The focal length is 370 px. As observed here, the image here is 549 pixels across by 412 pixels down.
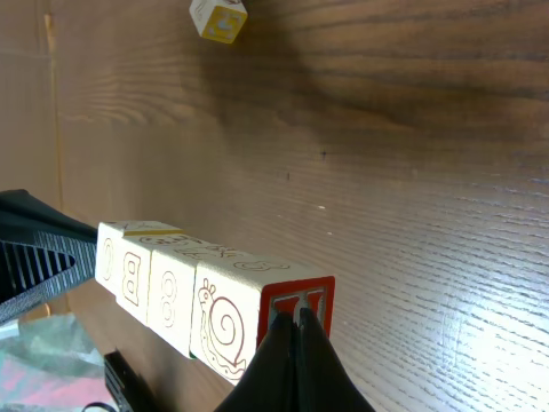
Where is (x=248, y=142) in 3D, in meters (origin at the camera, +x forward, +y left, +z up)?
(0.298, 0.020, 0.051)

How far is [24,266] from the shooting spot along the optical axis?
182 mm

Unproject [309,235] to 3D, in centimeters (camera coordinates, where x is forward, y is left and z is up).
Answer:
(25.5, -2.4, -2.0)

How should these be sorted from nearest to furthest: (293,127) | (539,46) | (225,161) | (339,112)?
(539,46) < (339,112) < (293,127) < (225,161)

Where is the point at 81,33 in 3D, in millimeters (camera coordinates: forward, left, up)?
(630, 324, 290)

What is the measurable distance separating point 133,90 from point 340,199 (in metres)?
0.358

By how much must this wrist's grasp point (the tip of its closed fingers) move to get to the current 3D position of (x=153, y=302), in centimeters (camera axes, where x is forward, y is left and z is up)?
(3.8, 4.5, 0.0)

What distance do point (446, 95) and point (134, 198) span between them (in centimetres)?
43.1

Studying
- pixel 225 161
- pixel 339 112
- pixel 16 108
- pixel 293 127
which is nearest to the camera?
pixel 339 112

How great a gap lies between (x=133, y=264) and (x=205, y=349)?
2.18 inches

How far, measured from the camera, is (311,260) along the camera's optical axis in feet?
0.839

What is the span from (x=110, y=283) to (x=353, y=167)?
14.4 centimetres

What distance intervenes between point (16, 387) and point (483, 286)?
108.4 cm

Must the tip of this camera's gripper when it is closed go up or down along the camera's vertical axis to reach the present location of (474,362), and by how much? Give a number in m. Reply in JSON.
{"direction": "down", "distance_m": 0.042}

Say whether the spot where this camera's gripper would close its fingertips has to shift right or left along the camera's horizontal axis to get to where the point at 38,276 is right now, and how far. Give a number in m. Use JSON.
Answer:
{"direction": "left", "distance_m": 0.118}

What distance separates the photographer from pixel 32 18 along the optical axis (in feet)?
2.659

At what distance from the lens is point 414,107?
18.8 cm

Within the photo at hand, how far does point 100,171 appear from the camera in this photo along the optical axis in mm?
614

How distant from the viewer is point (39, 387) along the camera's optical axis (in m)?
0.924

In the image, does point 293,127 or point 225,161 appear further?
point 225,161

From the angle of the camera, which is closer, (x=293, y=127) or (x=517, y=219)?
(x=517, y=219)

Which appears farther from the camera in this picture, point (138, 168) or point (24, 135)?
point (24, 135)

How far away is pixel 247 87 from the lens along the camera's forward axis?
0.961ft

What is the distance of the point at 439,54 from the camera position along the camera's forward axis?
0.175 m

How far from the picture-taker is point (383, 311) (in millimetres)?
214

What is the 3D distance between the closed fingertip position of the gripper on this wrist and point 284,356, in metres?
0.026

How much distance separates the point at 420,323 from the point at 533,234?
7.5cm
